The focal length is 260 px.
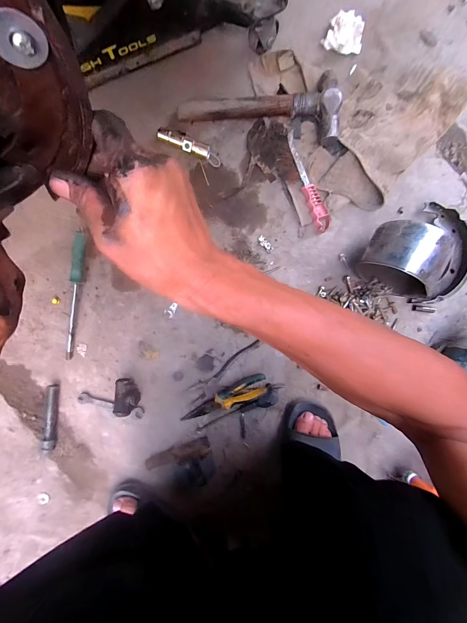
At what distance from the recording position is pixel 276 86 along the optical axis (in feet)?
1.69

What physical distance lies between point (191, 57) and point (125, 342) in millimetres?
571

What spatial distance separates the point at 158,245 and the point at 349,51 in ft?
2.15

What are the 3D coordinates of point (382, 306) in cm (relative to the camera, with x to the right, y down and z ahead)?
(30.7, -1.1, 53.9)

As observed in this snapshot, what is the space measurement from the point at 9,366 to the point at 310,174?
2.343 feet

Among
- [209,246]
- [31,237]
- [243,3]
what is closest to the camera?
[209,246]

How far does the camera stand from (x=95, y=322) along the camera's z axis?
0.53 m

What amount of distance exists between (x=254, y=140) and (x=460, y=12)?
51.0 centimetres

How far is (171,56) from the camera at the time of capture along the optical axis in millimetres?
501

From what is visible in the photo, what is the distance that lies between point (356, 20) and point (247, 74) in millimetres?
241

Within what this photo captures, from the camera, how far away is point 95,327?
1.737 ft

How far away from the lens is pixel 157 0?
40.7 centimetres

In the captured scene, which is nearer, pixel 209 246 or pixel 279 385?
pixel 209 246

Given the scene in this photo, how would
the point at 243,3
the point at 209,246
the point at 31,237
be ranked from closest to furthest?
the point at 209,246 → the point at 243,3 → the point at 31,237

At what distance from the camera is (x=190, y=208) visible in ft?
0.63

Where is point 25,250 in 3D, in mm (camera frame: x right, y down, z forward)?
(-404, -118, 509)

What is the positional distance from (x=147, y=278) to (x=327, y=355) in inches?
5.96

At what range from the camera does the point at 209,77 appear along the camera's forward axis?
0.51m

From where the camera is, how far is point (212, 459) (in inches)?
21.02

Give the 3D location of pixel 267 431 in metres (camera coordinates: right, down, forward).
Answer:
(0.070, 0.251, 0.549)

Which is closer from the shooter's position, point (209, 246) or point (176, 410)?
point (209, 246)

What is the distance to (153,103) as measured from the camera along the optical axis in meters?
0.52
